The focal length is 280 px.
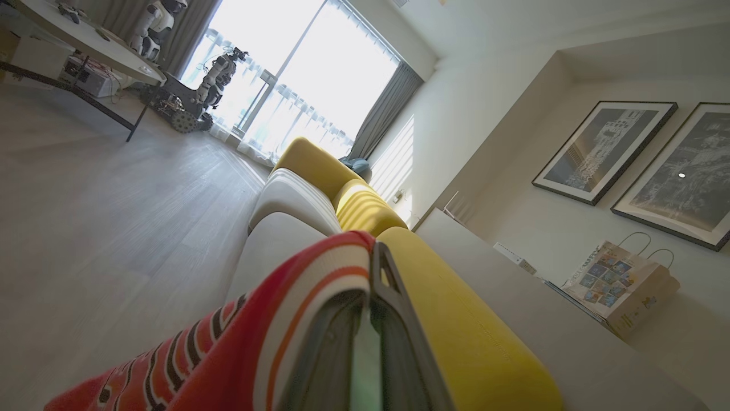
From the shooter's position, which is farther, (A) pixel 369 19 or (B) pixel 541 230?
(A) pixel 369 19

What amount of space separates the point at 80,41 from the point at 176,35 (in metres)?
1.894

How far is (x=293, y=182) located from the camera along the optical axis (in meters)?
2.250

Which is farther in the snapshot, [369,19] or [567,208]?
[369,19]

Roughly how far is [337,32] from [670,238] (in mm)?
3684

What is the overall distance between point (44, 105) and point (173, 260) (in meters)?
1.341

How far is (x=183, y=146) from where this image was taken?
249.8cm

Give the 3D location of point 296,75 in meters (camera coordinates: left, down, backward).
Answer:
(0.839, -1.616, -3.535)

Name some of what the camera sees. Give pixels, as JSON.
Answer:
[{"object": "red jersey", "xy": [239, 343]}]

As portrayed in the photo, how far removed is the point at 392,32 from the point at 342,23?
64.1cm

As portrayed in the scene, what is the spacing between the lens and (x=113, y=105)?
2231 millimetres

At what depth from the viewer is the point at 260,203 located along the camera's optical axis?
1786 mm

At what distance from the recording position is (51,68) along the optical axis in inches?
64.77

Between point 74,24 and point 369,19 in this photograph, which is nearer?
point 74,24

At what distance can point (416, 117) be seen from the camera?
3341mm

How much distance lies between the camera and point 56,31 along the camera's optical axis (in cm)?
131.4

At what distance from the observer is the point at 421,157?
259.4cm

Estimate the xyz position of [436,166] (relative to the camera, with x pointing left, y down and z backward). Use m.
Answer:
(-0.586, -0.306, -2.283)
